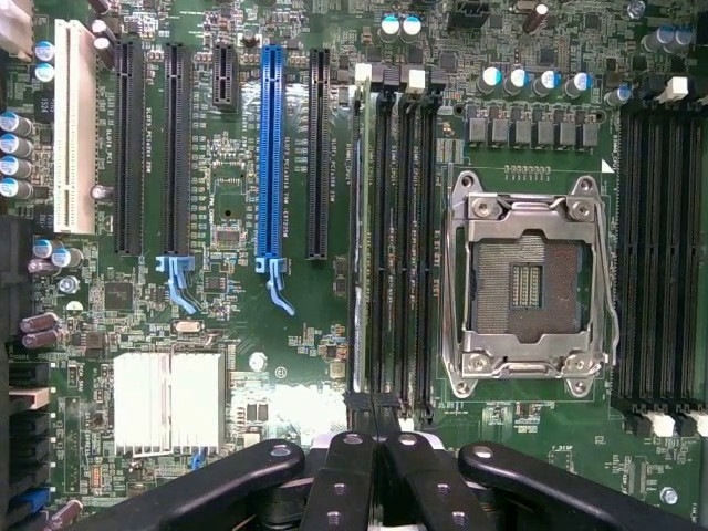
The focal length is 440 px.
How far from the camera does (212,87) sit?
186 millimetres

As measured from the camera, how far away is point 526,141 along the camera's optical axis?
19.4 cm

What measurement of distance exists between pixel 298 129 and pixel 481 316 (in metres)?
0.12

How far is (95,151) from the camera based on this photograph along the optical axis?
18.7cm

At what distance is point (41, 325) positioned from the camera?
0.600ft

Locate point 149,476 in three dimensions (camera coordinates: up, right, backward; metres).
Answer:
(-0.093, -0.091, -0.194)

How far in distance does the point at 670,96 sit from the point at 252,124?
0.597ft

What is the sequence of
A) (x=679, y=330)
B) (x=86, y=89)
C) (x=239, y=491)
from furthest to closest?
(x=679, y=330), (x=86, y=89), (x=239, y=491)

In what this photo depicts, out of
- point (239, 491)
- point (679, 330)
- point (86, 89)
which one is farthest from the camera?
point (679, 330)

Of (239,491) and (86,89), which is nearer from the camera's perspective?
(239,491)

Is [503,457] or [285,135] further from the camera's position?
[285,135]

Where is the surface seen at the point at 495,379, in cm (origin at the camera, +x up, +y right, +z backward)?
(-5.0, 6.5, -20.0)

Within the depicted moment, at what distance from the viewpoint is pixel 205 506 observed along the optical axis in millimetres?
80

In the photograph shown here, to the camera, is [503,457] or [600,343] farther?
[600,343]

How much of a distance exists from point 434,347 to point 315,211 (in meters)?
0.08

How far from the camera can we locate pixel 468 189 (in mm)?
197

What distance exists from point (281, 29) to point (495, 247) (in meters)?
0.14

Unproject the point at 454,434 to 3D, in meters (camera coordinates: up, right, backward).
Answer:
(-0.075, 0.047, -0.200)

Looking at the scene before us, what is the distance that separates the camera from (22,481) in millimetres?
179

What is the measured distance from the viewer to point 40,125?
0.19 m

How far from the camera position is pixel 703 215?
20.4cm

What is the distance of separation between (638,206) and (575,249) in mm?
38

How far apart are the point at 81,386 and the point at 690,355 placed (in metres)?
0.28
